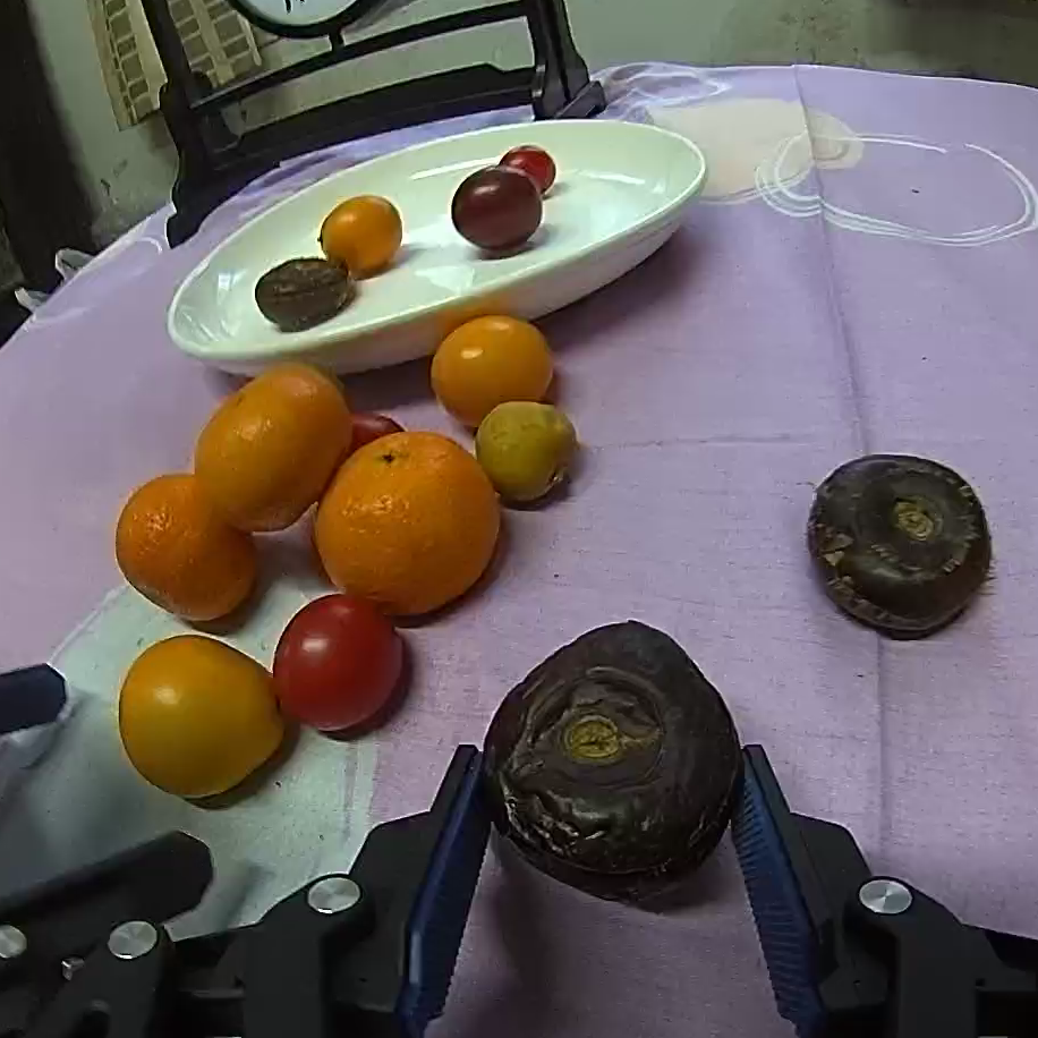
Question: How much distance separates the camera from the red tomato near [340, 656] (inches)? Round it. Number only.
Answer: 6

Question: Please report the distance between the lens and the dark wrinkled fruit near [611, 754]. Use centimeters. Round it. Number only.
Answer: 11

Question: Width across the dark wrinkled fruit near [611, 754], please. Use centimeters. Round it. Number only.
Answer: 4

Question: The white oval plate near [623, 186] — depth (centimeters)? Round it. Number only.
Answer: 31

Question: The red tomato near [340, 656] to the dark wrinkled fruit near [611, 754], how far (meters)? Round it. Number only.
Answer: 0.07

